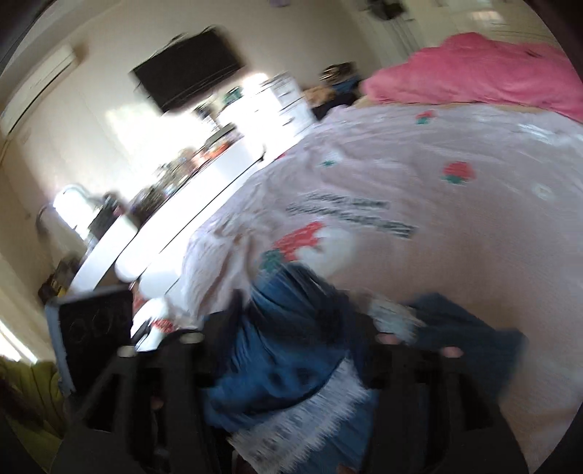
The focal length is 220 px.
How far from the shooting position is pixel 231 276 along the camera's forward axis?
1.295 feet

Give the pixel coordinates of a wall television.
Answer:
(190,69)

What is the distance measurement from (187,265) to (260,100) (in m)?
1.275

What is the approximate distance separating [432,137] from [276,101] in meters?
1.318

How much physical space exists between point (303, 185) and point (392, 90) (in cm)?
55.4

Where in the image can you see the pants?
(291, 346)

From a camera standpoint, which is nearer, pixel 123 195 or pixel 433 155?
pixel 433 155

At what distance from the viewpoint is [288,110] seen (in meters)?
1.423

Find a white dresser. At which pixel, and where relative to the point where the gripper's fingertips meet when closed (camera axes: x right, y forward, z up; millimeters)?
[204, 182], offset (-514, 1121, 384)

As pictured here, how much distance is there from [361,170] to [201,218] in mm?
1094

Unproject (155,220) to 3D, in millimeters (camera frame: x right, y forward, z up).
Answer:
(-776, 1125, 112)

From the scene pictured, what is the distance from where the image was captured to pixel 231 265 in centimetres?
42.0

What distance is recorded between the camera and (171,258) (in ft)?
4.000

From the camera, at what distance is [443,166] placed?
29.4 centimetres

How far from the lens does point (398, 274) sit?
230 millimetres

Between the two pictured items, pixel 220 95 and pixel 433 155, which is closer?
pixel 433 155

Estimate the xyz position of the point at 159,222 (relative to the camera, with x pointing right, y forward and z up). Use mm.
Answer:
(-757, 1143, 98)

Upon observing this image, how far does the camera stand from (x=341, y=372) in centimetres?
16.1

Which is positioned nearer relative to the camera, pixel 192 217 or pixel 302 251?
pixel 302 251

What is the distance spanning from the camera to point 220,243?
1.670 ft
